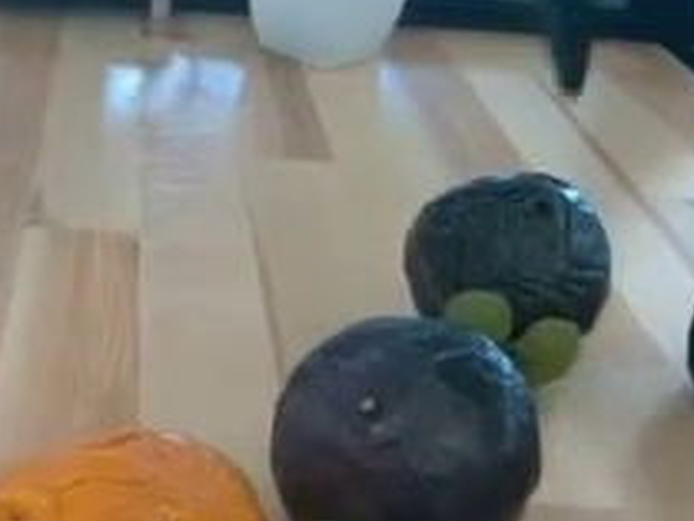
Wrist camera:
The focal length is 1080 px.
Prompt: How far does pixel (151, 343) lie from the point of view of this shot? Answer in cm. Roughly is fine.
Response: 35 centimetres.

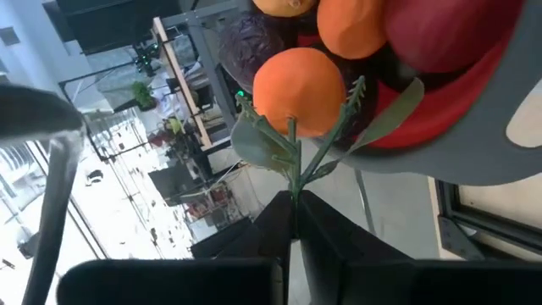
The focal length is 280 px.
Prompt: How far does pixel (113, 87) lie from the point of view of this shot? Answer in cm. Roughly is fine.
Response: 346 centimetres.

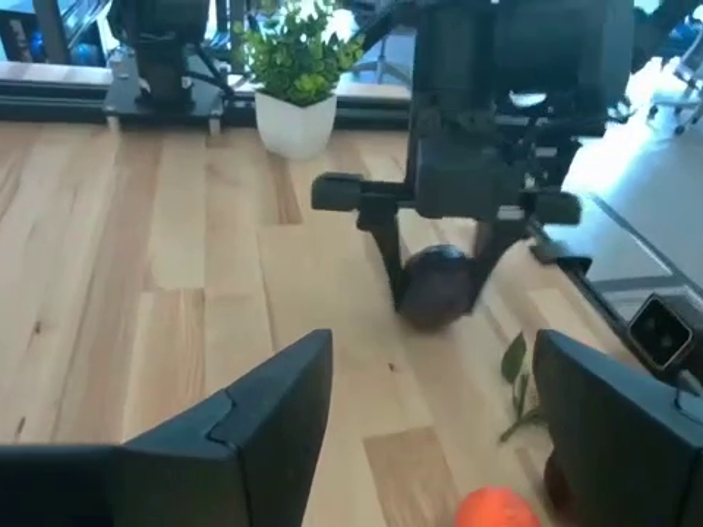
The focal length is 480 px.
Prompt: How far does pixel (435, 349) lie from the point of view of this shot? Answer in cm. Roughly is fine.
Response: 35 centimetres.

